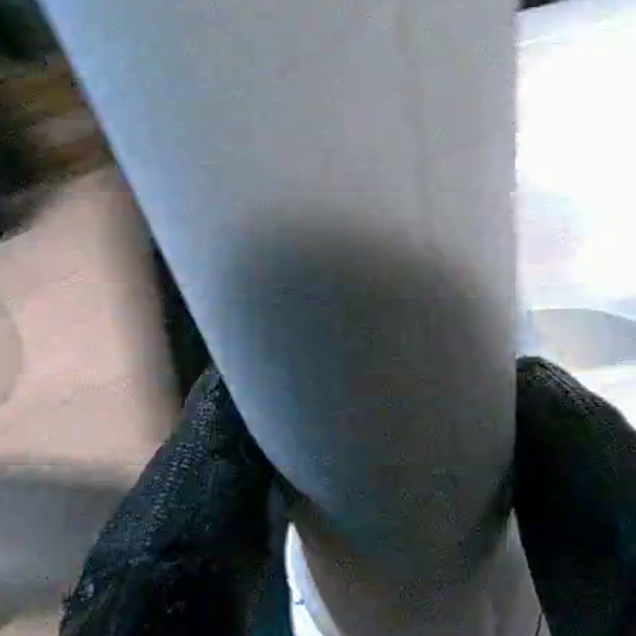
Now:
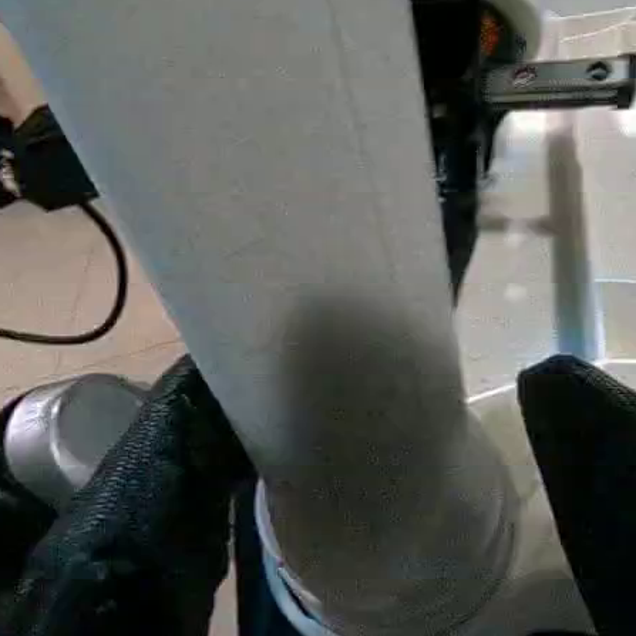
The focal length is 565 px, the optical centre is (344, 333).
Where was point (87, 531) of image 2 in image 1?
on the gripper
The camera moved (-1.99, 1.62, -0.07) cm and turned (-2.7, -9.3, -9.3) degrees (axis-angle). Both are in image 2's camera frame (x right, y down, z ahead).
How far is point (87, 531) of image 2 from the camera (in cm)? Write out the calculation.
Same point in image 1: it moves with the camera, so can't triangulate
Estimated depth: about 6.5 cm
